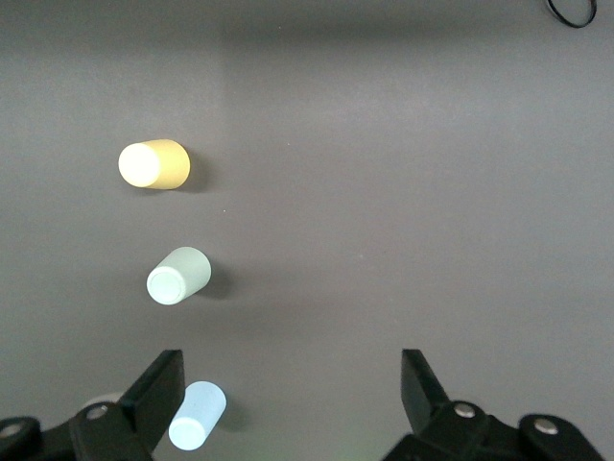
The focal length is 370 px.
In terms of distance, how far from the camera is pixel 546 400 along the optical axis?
619 millimetres

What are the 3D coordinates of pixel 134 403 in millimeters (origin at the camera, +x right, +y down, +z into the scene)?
(-54, 53, 114)

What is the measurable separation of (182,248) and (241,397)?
0.908ft

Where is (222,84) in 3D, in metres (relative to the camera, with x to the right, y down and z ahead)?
(-0.128, -0.215, 0.541)

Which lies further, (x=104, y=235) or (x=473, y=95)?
(x=104, y=235)

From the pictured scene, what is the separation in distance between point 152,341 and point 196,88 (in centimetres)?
41.6

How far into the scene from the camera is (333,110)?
0.54 meters

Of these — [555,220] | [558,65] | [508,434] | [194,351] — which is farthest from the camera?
[194,351]

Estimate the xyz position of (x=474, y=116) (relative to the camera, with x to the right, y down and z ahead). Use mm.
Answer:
(240, -167, 536)

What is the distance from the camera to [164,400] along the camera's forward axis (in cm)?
13.2

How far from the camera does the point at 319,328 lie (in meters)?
0.61

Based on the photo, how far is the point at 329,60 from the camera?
52.9 centimetres

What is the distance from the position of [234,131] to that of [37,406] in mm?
602

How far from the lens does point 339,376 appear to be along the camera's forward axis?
624 mm

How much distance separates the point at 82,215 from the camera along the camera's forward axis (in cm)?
58.7

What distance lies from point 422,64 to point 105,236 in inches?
21.72

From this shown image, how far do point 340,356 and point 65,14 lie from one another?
0.66 metres

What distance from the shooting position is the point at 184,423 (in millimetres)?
547

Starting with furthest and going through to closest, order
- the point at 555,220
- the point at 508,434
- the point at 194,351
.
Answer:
the point at 194,351 > the point at 555,220 > the point at 508,434

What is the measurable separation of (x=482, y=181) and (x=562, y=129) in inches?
5.28

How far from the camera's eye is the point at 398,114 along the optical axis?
540 mm

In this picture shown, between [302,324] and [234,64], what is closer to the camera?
[234,64]
